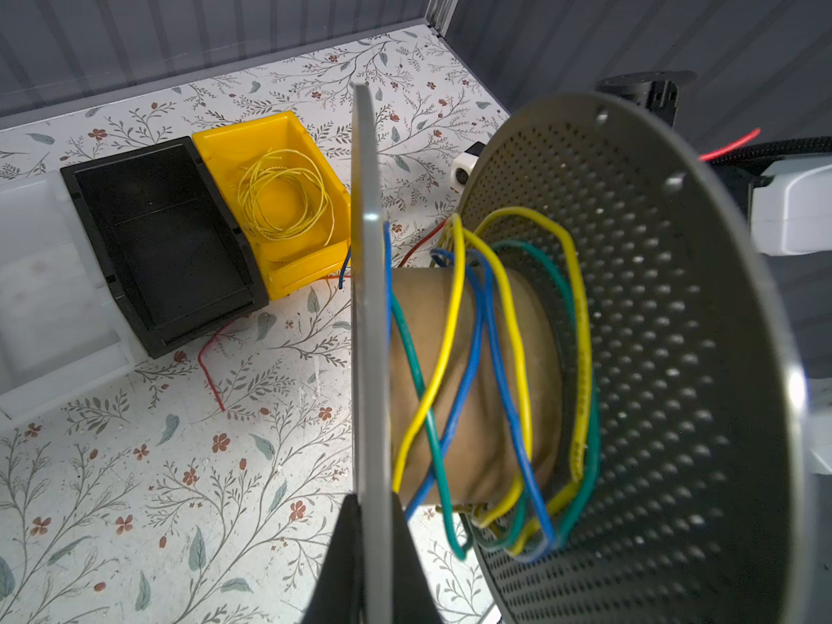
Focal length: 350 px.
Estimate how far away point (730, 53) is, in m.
0.447
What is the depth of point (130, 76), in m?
0.492
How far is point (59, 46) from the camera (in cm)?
42.2
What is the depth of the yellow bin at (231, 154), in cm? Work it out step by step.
Actual size ≈ 18.4 cm
Edge pixels: (248, 121), (323, 275)
Apparent size = √((323 − 248)² + (275 − 121)²) = 171 px
Distance = focal length × actual size / apparent size = 350 × 18.4 / 171 = 37.7 cm
